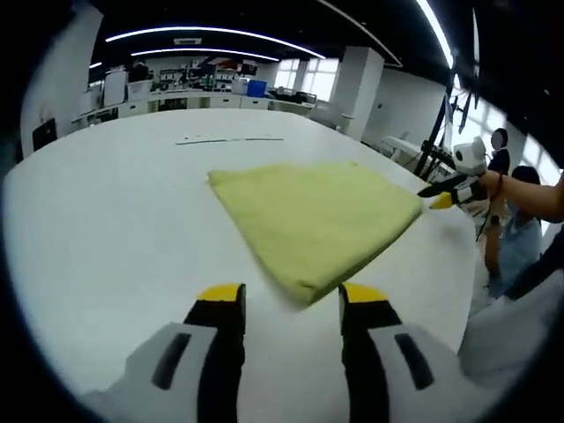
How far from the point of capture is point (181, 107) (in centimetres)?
362.1

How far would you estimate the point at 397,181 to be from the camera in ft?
1.481

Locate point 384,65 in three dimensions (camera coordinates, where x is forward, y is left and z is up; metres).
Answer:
(3.753, -2.766, 4.152)

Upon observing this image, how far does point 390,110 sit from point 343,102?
4.798 ft

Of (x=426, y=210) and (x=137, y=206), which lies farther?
(x=426, y=210)

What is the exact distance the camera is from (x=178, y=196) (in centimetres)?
20.7

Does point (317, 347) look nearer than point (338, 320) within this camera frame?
Yes

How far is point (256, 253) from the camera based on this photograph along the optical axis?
0.541 ft

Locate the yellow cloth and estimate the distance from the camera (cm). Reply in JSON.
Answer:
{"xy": [315, 223], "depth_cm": 22.0}

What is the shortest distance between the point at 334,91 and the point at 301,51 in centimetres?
255.7

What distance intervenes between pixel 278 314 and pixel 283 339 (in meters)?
0.021

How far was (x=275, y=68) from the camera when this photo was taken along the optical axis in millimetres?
5949

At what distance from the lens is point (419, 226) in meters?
0.276

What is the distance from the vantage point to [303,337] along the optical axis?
0.361 feet

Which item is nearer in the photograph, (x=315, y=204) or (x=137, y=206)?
(x=137, y=206)

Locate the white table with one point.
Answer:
(106, 202)

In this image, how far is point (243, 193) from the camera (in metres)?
0.238

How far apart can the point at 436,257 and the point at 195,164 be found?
1.392 feet

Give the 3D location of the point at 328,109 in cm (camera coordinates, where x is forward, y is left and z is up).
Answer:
(267.0, -60.8, 156.6)
